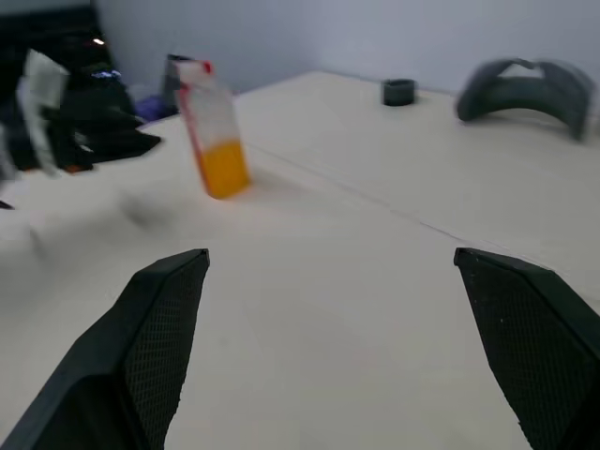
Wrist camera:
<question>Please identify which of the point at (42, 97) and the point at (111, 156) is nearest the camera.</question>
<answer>The point at (42, 97)</answer>
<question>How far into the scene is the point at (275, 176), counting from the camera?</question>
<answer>19.0 inches</answer>
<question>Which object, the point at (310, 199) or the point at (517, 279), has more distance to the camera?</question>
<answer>The point at (310, 199)</answer>
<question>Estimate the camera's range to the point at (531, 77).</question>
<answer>20.0 inches</answer>
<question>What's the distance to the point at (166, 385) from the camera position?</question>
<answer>2.8 inches</answer>
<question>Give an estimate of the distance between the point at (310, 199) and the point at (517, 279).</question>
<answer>14.1 inches</answer>
